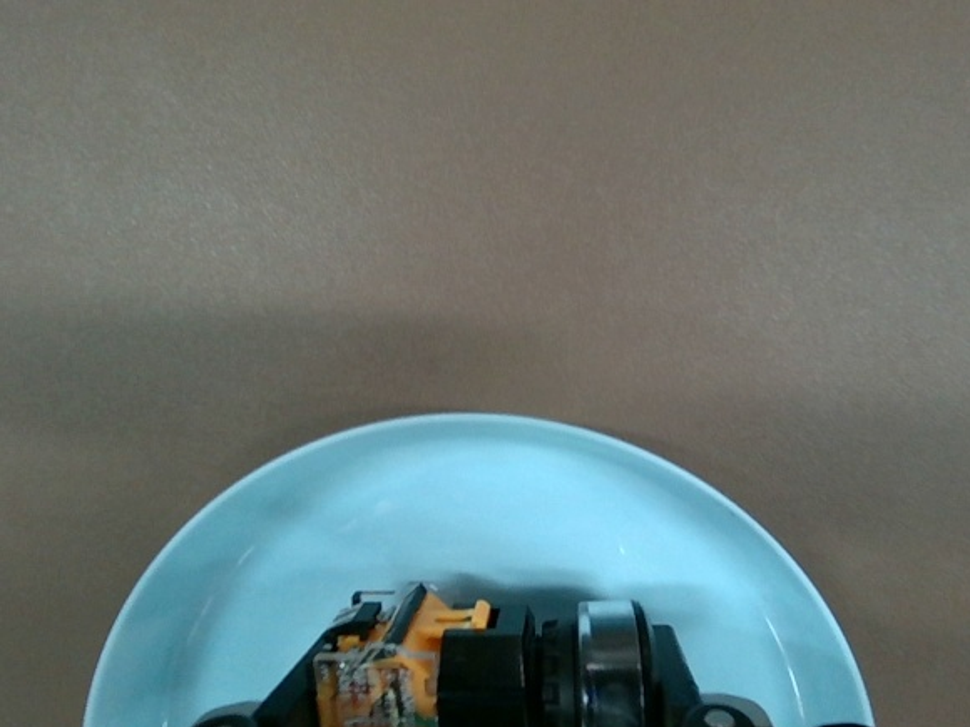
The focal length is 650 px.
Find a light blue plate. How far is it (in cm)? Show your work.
Position in the image: (504, 505)
Endpoints: (136, 588), (803, 575)
Size in the image = √((803 − 136)² + (588 − 575)²) = 667 px
Real size ≈ 14.8 cm
Distance = focal length × real size / size in the image = 650 × 14.8 / 667 = 14.4 cm
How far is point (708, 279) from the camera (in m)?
0.150
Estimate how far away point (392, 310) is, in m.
0.153
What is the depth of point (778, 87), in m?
0.144
